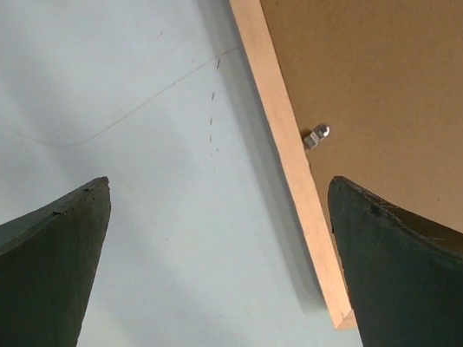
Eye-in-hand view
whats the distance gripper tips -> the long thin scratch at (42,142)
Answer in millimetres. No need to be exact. 149
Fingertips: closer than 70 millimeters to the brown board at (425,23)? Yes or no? No
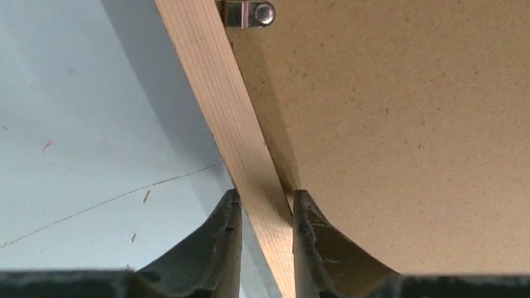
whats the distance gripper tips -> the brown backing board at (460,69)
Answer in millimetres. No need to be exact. 83
